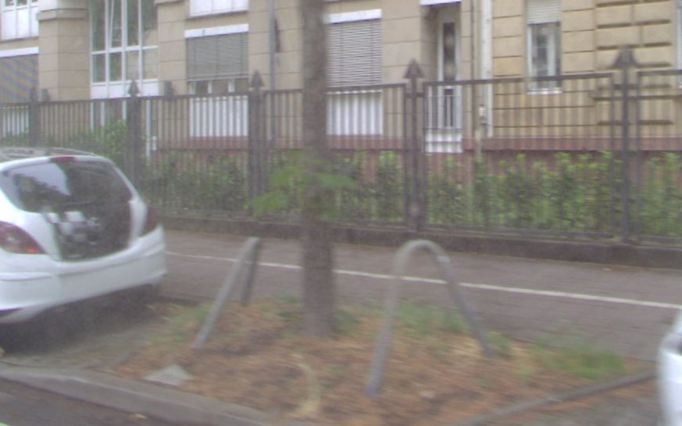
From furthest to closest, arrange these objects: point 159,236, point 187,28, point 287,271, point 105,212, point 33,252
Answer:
point 187,28, point 287,271, point 159,236, point 105,212, point 33,252

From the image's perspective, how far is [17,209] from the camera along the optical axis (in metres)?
6.01

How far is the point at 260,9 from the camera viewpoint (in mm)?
18070

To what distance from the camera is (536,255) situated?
837cm

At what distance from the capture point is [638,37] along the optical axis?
1298cm

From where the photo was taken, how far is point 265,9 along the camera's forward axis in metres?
18.0

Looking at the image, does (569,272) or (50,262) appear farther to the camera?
(569,272)

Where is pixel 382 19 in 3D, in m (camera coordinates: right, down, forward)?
(0.90, -3.98, 16.15)

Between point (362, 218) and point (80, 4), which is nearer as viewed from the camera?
point (362, 218)

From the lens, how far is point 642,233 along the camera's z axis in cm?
782

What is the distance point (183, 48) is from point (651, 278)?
1501 centimetres

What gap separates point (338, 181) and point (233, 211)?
7084mm

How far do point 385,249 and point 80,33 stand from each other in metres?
16.4

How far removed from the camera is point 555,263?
8.10m

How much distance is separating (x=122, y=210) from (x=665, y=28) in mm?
10098

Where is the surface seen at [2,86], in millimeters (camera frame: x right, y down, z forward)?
(-10525, -3810, 24396)

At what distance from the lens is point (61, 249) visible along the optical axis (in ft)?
20.1

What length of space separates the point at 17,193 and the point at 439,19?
11727 millimetres

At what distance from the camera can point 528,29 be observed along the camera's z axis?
572 inches

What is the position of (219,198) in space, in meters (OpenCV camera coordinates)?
(-1.81, -0.22, 11.64)

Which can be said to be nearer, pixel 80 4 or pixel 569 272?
pixel 569 272

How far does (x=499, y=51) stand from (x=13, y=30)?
1643cm

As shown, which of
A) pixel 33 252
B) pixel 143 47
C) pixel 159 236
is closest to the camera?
pixel 33 252
